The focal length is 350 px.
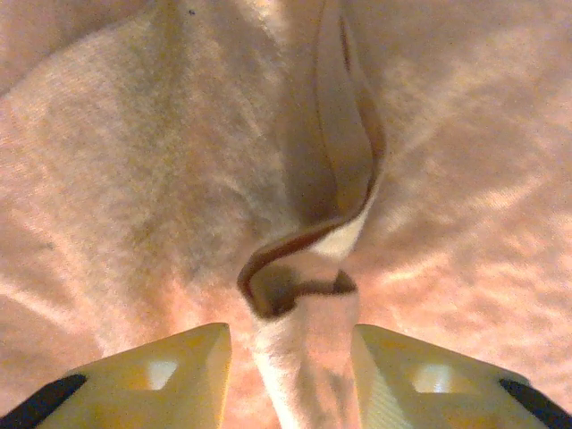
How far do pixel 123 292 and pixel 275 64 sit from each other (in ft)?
0.275

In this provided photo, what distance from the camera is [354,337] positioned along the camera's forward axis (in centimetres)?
9.0

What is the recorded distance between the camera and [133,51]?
0.088m

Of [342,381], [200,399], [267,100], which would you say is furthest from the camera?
[342,381]

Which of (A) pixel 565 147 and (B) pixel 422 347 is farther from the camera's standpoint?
(A) pixel 565 147

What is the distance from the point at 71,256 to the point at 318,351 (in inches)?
3.18

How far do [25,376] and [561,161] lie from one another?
0.192 meters

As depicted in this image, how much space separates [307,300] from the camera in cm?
9.6

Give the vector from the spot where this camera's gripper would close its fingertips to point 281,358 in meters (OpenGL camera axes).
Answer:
(-0.002, -0.006, -0.003)

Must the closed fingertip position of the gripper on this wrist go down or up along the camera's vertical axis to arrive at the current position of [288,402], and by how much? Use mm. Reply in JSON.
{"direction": "down", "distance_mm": 23}

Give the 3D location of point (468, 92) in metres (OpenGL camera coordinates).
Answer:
(0.053, 0.035, -0.100)

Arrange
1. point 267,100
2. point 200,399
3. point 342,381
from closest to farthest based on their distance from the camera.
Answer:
point 200,399 < point 267,100 < point 342,381

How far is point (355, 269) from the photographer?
0.116 m

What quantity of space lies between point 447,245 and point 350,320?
41 millimetres

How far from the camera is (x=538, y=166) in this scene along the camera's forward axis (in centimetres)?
11.0

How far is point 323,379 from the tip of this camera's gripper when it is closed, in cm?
2.8

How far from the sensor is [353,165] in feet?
0.335

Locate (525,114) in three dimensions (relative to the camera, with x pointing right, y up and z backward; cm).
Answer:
(7.2, 3.0, -10.4)

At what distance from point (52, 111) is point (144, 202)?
0.033 metres

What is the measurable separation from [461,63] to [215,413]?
112 mm

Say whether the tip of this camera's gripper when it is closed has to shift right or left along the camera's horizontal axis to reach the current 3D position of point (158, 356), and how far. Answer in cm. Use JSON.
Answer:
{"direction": "left", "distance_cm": 2.8}

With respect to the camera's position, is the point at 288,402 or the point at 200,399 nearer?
the point at 200,399

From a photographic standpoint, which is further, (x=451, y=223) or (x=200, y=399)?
(x=451, y=223)

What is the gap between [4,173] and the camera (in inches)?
3.75

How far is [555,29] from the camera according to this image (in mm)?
96

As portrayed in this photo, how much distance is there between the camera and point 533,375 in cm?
14.1

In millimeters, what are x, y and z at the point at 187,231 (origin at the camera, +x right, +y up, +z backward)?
(-30, -5, -106)
